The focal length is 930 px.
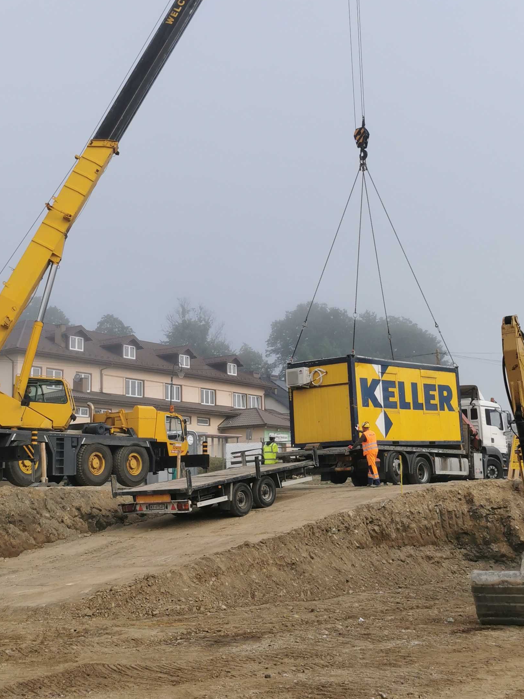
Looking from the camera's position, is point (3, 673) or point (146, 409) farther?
point (146, 409)

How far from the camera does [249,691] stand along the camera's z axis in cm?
829

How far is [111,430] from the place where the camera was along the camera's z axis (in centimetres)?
2638

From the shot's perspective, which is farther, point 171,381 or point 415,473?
point 171,381

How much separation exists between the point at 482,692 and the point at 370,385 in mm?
14968

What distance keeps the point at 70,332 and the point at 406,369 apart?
42.9m

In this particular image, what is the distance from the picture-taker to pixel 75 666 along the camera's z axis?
378 inches

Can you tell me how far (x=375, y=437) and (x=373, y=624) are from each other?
36.6ft

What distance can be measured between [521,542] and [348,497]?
3.54 metres

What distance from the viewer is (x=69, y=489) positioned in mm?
21726

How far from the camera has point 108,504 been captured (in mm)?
21744

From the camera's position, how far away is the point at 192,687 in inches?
338

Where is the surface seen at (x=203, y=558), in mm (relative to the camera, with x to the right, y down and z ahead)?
(-963, 3393, 15297)

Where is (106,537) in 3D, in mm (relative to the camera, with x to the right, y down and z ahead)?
(-3210, 3871, 19239)

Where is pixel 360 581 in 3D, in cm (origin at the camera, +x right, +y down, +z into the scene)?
(164, 388, 1592)

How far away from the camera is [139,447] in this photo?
85.7ft

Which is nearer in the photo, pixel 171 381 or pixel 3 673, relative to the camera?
pixel 3 673

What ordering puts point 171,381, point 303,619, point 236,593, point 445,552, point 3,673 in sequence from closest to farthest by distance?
1. point 3,673
2. point 303,619
3. point 236,593
4. point 445,552
5. point 171,381

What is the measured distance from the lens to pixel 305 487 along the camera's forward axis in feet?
81.1

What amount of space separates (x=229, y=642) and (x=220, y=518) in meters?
8.85

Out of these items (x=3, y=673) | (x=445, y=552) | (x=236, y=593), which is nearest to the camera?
(x=3, y=673)

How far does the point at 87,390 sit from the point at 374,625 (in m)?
51.2

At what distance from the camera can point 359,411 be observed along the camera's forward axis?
2247 centimetres
